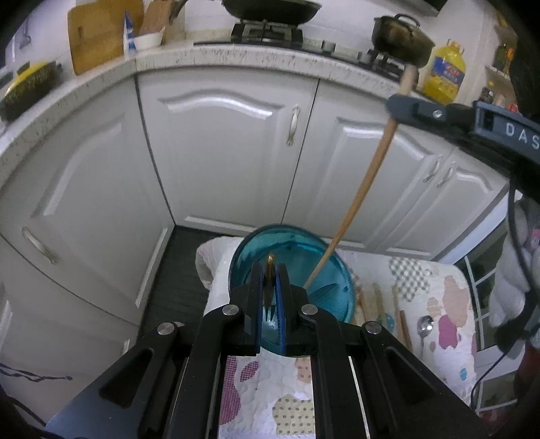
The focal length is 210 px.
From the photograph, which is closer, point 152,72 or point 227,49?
point 227,49

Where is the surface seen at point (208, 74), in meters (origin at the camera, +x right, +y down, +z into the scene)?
(-0.132, -0.327, 0.369)

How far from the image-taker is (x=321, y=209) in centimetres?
69.3

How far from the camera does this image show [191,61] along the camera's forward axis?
1.069 ft

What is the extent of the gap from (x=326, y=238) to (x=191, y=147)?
23.94 inches

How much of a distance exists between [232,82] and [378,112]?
344 mm

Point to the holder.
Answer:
(291, 270)

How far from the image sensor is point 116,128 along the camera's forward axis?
36.6 cm

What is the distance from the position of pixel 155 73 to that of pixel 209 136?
0.235 meters

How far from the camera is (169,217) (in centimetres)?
81.2

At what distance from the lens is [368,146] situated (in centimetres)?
47.1

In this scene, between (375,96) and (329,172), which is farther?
(329,172)

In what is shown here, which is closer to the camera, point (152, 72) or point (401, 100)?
point (401, 100)

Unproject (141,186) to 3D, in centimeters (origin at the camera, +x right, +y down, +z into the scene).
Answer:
(-39.1, -10.8, 55.8)

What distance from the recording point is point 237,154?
1.803 ft

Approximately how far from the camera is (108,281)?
1.394ft

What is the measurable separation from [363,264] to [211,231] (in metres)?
0.660

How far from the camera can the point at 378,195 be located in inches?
23.60
